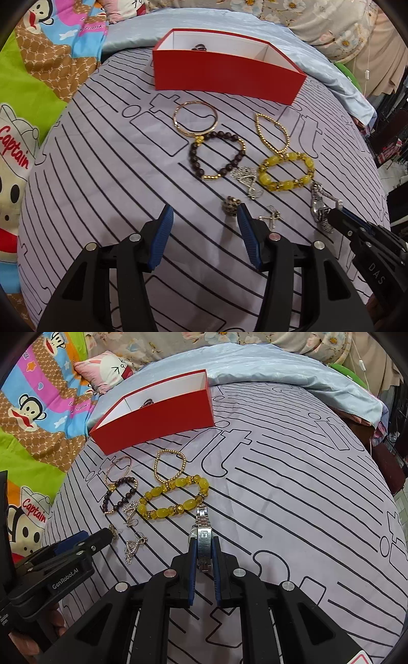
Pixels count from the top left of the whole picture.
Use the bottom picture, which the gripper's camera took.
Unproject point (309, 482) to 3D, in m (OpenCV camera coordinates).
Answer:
(0.118, -0.024, 0.148)

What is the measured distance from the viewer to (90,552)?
11.4cm

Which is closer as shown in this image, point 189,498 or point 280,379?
point 189,498

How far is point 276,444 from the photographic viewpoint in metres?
0.18

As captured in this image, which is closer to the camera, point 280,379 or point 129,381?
point 280,379

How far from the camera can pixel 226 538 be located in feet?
0.47

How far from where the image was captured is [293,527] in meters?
0.13

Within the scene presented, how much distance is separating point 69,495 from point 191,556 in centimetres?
31.5

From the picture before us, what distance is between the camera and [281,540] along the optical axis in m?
0.13

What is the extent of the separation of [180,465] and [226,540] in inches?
4.53

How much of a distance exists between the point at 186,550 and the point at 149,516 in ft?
0.20

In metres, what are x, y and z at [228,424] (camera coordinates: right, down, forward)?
(0.037, -0.124, 0.225)

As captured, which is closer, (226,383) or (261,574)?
(261,574)

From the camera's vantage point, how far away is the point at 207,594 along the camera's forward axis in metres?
0.12

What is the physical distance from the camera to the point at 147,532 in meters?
0.16

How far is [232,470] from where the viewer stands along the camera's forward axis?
0.584 feet

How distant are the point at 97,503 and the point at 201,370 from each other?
35.4 centimetres
